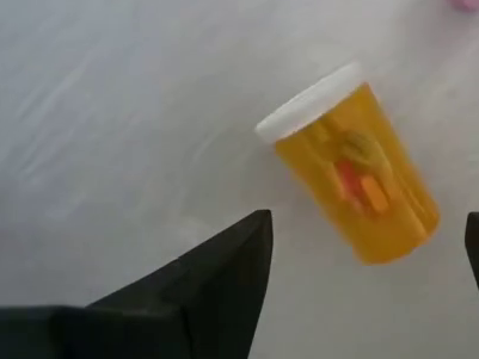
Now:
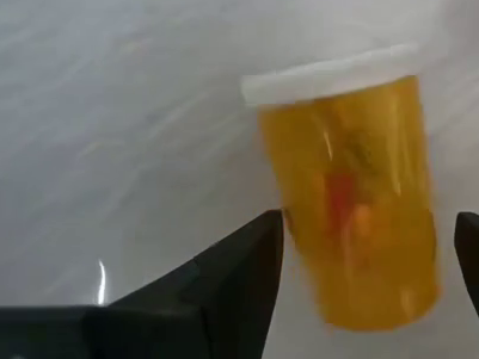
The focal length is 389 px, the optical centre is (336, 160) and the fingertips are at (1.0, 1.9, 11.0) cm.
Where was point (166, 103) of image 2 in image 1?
[200, 133]
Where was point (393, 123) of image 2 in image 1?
[364, 125]
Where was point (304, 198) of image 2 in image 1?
[322, 183]
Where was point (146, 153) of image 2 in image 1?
[193, 171]
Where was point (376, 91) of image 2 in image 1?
[341, 106]
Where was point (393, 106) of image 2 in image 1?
[359, 113]
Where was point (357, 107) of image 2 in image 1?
[336, 120]
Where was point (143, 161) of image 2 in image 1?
[192, 177]
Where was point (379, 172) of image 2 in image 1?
[370, 154]
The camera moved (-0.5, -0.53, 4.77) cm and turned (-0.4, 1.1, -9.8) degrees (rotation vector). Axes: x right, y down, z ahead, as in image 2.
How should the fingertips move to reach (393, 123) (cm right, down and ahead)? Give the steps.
Same point in image 1: (364, 125)
Lens distortion: small
Corrected for the turn = (364, 125) rotated by (0.4, -1.1, 9.8) degrees = (362, 127)
Disparity in x = 362 - 393 = -31 px
Pixels from centre = 362 - 336 = 26 px
Depth = (focal length × move right - pixels from centre × move ahead) / disparity = (389 × (-0.5) - 26 × 4.77) / (-31) = (-194.5 - 124.02) / (-31) = -318.52 / (-31) = 10.3 cm
Right of the camera = (x - centre x) × depth / focal length = (393 - 336) × 10.3 / 389 = 1.5 cm
Down from the camera = (y - centre y) × depth / focal length = (123 - 160) × 10.3 / 389 = -1.0 cm
Offset = (right, down, depth) - fingertips = (1.5, -1.0, 10.3) - (1.0, 1.9, 11.0) = (0.5, -2.9, -0.7) cm
Would the fingertips close on that exact spot? no
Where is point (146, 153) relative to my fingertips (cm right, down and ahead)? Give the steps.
Same point in image 1: (193, 171)
Lens distortion: small
Corrected for the turn = (193, 171) rotated by (0.4, -1.1, 9.8) degrees = (185, 143)
Disparity in x = 185 - 146 = 39 px
Pixels from centre = 185 - 336 = -151 px
Depth = (focal length × move right - pixels from centre × move ahead) / disparity = (389 × (-0.5) - (-151) × 4.77) / 39 = (-194.5 - (-720.27)) / 39 = 525.77 / 39 = 13.5 cm
Right of the camera = (x - centre x) × depth / focal length = (146 - 336) × 13.5 / 389 = -6.6 cm
Down from the camera = (y - centre y) × depth / focal length = (153 - 160) × 13.5 / 389 = -0.2 cm
Offset = (right, down, depth) - fingertips = (-6.6, -0.2, 13.5) - (1.0, 1.9, 11.0) = (-7.6, -2.1, 2.5) cm
Would the fingertips close on that exact spot? no
